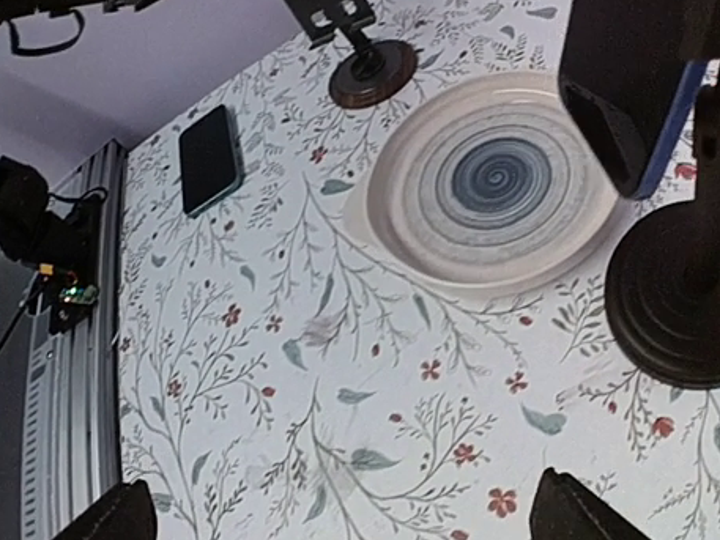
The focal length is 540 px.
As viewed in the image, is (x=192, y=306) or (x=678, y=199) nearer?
(x=678, y=199)

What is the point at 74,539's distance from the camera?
0.071 m

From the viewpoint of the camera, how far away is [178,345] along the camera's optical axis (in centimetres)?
43.5

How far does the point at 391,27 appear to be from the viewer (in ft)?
1.735

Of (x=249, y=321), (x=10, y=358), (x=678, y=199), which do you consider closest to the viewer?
(x=678, y=199)

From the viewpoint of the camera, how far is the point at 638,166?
147mm

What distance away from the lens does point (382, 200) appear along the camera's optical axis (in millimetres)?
389

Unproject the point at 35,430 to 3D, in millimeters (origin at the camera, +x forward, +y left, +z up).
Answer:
(470, 333, -172)

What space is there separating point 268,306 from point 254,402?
0.078 meters

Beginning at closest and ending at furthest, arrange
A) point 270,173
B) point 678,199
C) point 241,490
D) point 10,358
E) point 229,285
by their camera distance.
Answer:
point 678,199, point 241,490, point 229,285, point 270,173, point 10,358

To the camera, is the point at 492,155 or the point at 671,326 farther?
the point at 492,155

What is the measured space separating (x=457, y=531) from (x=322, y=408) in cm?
12.2

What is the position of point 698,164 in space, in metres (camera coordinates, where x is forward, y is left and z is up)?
(0.172, -0.128, 0.038)

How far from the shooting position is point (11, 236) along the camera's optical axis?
480 mm

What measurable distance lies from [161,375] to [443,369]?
243mm

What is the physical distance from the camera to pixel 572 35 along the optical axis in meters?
0.175

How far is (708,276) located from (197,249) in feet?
1.363

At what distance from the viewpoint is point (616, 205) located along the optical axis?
316mm

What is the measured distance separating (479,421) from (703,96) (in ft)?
0.679

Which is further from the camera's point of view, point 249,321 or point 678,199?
point 249,321

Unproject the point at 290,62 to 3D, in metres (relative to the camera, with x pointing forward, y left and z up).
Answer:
(0.583, 0.079, 0.239)

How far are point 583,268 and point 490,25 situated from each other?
0.271 metres

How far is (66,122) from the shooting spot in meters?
0.675
